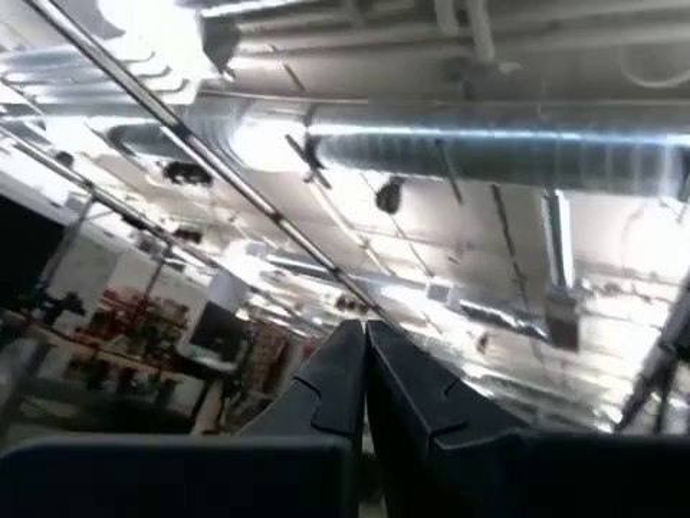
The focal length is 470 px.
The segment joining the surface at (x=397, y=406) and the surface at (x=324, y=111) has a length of 2.72 m.
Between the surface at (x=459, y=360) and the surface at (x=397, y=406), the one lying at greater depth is the surface at (x=459, y=360).
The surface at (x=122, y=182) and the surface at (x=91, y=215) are 0.44 m apart.
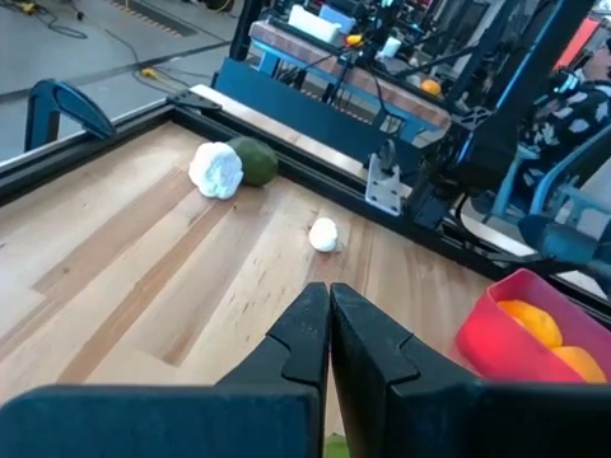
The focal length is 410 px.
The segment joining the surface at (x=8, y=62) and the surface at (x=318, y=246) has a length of 2.75 m.
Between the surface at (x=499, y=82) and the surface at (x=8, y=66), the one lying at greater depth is the surface at (x=8, y=66).
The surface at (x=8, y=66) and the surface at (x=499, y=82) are 2.76 m apart.
